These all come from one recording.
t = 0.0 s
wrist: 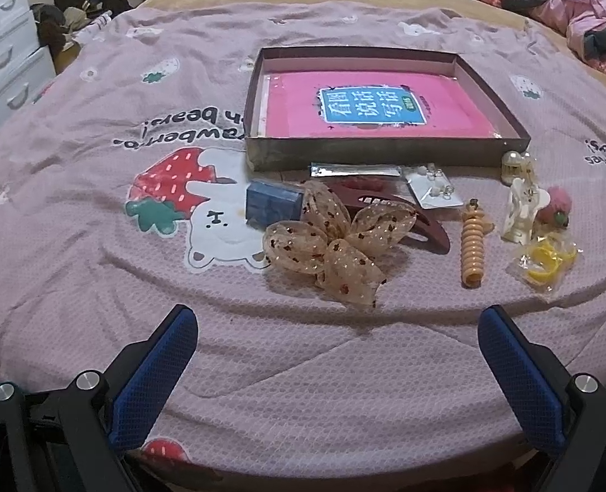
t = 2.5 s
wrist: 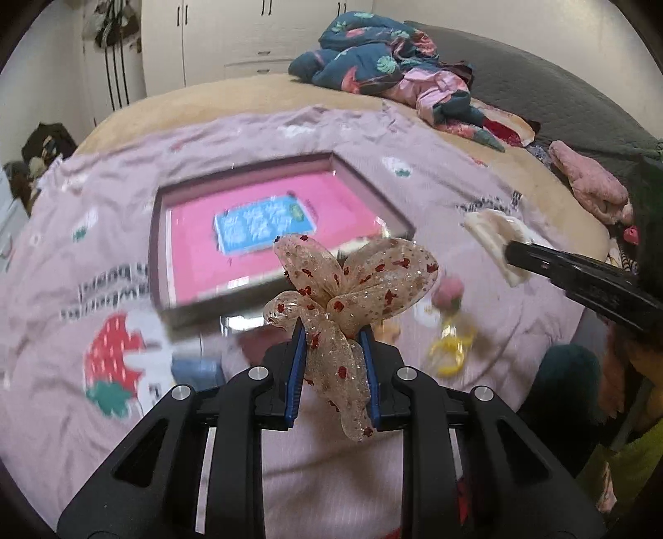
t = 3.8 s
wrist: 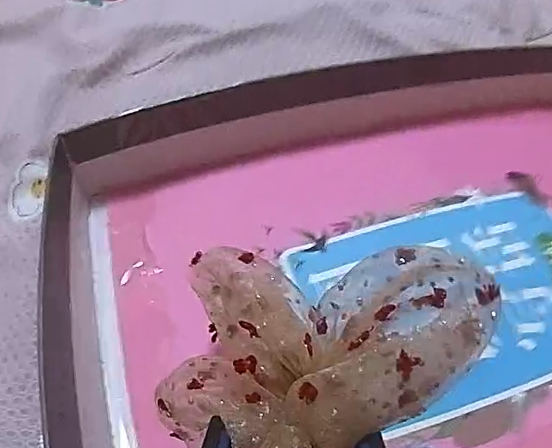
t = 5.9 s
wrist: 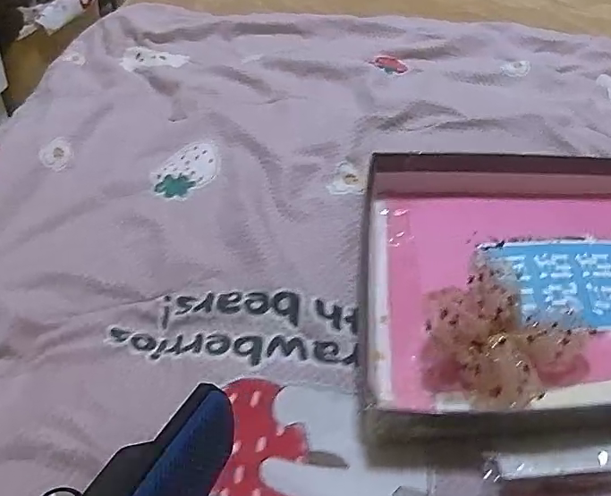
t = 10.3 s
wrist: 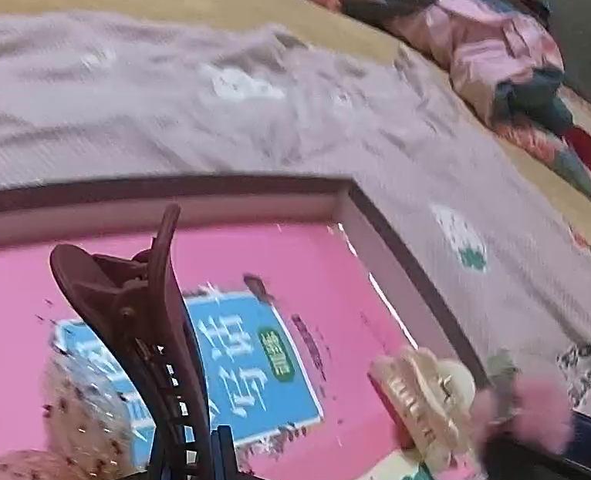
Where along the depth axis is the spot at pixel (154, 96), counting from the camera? 37.9 centimetres
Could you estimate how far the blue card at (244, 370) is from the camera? 23.7 centimetres
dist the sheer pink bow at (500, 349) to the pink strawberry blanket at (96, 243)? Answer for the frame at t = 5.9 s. 31.0 centimetres
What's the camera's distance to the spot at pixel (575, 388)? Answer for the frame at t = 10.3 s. 35.7 centimetres
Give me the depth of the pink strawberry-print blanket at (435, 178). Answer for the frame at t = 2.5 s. 44.9 centimetres
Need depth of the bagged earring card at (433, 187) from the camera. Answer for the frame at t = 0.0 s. 29.4 centimetres
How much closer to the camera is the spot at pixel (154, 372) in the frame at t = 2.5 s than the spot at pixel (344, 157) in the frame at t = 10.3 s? 25.1 centimetres
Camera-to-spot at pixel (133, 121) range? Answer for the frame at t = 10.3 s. 33.7 centimetres
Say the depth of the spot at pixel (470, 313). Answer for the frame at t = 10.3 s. 34.7 centimetres
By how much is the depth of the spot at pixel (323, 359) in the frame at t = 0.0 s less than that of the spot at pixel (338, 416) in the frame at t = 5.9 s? 9.4 centimetres
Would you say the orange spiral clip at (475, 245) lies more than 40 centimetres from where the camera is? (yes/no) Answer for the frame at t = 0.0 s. no
